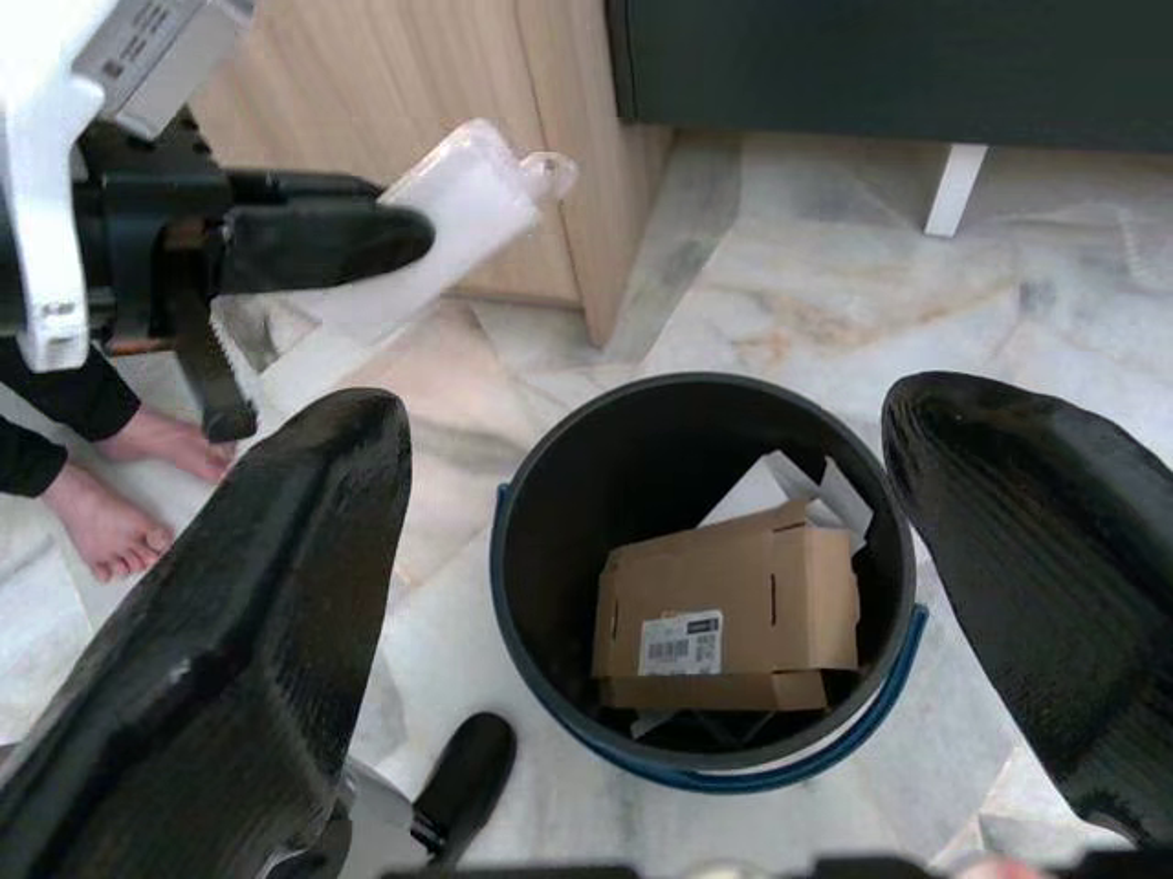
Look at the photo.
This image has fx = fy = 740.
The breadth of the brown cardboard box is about fifteen centimetres.
